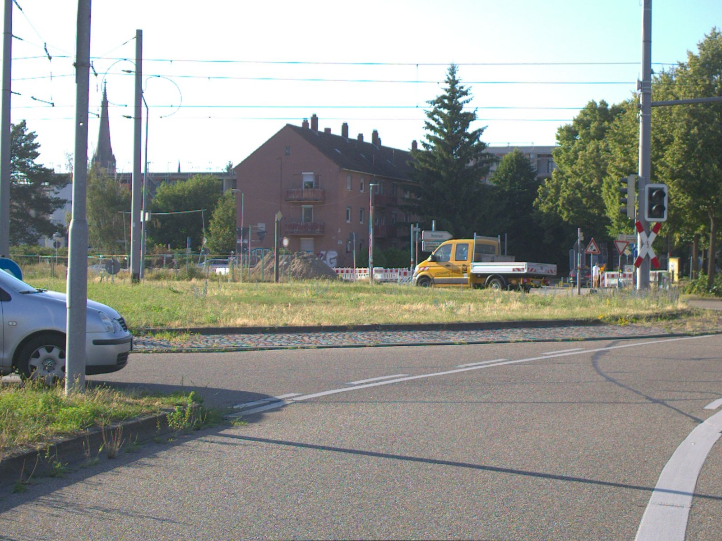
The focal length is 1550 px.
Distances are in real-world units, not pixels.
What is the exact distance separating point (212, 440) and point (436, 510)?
2.97m

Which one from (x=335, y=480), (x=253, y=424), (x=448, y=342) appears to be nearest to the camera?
(x=335, y=480)

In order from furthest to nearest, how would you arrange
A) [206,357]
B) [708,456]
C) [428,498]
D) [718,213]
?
[718,213] → [206,357] → [708,456] → [428,498]

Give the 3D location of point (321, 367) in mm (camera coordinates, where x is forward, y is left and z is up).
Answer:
(18545, 467, -1153)

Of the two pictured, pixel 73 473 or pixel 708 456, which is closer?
pixel 73 473

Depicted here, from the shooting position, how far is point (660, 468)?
11.1 metres

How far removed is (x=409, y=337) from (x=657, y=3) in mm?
19976

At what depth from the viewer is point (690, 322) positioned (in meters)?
30.6

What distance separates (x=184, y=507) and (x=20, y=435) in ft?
5.55

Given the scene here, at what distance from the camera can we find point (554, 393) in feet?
53.6

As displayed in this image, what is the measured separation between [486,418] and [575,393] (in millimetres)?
2751

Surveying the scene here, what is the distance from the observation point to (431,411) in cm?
1422

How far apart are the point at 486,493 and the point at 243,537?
2209mm

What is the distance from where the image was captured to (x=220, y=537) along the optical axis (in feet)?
26.2

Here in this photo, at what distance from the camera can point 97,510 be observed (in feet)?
28.0

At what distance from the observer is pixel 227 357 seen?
1961 centimetres

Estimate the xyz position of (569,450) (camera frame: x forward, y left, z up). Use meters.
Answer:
(11.92, -1.61, -1.38)

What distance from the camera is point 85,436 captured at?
34.5ft

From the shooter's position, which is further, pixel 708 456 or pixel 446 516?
pixel 708 456

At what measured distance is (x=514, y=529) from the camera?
8.48m

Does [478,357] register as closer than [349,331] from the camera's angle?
Yes

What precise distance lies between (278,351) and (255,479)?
35.3 feet

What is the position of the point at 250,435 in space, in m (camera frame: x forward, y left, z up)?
(12.04, 0.86, -1.28)
